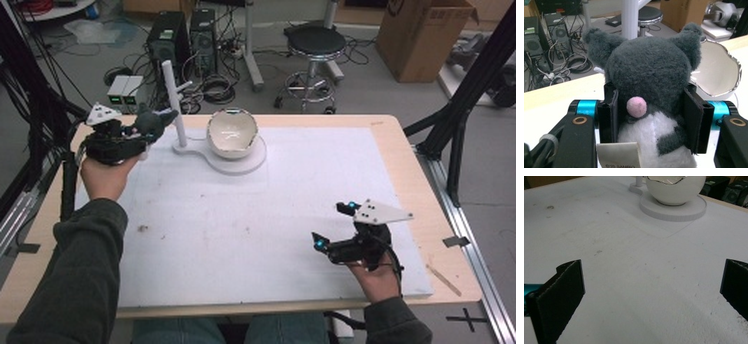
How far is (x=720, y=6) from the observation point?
210.3cm

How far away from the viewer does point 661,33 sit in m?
2.055

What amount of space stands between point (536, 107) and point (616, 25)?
6.495 feet

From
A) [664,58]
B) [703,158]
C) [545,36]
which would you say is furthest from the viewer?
[545,36]

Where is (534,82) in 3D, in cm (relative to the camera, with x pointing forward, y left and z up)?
(127.1, 81.8, 0.9)

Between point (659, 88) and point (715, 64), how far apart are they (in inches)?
11.02

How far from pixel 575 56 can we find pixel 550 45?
23.8cm

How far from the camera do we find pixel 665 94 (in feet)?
0.280

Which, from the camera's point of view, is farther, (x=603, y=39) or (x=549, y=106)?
(x=549, y=106)

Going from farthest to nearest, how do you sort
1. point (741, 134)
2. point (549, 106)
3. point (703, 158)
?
point (549, 106)
point (703, 158)
point (741, 134)

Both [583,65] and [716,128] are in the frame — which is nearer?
[716,128]

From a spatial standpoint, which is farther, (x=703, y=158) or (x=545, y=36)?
(x=545, y=36)

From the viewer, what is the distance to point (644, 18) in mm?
1214

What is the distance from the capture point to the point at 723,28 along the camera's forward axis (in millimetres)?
2097

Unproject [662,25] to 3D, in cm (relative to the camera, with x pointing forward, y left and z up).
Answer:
(226.6, -37.2, 82.4)

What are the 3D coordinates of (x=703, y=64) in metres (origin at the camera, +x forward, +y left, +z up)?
(0.334, -0.139, 0.039)

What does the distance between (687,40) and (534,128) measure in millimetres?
292

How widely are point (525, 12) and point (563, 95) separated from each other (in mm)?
2066

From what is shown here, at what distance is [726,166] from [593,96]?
11.70 inches

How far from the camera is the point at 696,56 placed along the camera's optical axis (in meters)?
0.098

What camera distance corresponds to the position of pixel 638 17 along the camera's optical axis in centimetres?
122.0

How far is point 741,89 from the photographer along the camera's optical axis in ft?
1.207

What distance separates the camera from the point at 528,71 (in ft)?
4.506
